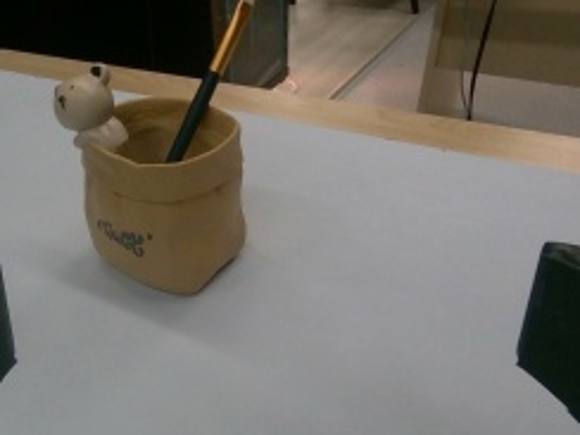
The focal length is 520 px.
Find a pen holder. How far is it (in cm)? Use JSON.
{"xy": [162, 207], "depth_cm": 23.1}
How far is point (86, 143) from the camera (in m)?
0.234
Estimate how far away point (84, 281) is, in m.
0.281
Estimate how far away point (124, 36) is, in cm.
142.4
